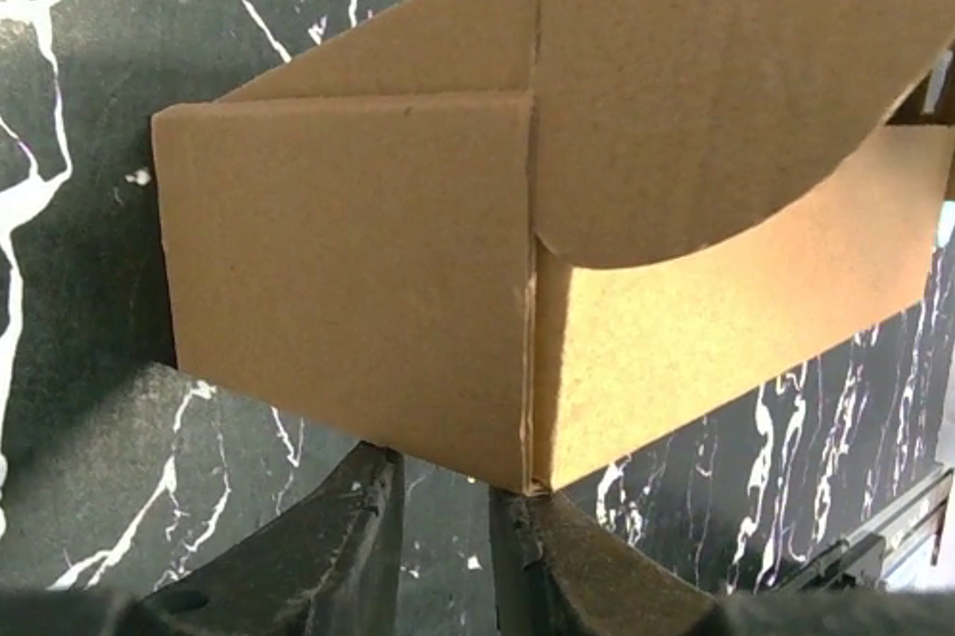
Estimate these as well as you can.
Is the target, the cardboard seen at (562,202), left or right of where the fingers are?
right
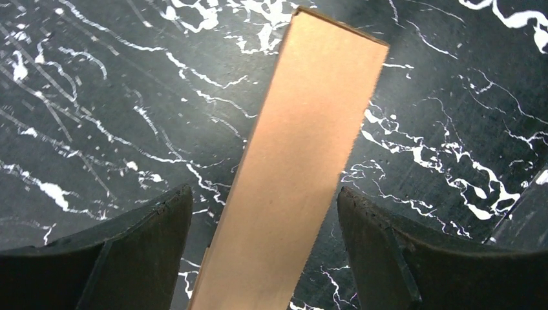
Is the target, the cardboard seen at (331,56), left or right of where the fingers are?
right
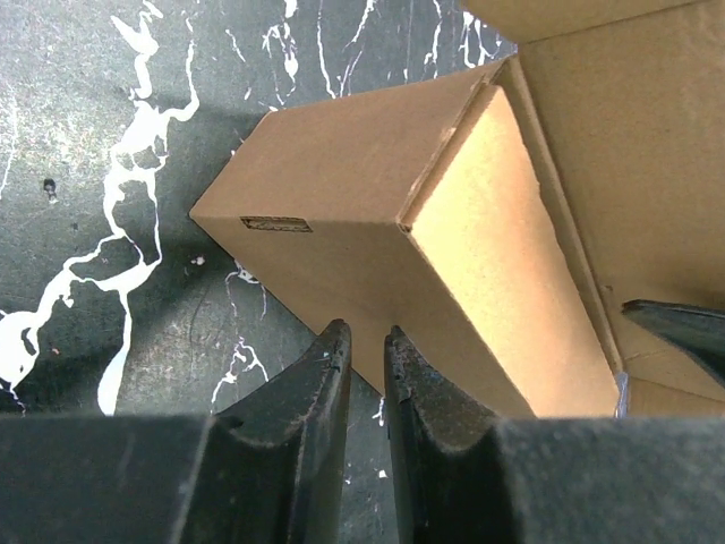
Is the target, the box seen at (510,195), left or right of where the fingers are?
right
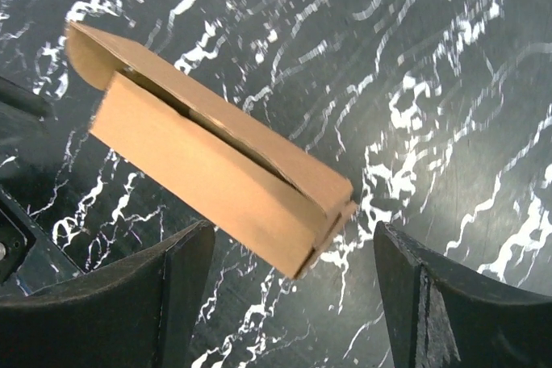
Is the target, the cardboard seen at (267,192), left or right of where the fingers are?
left
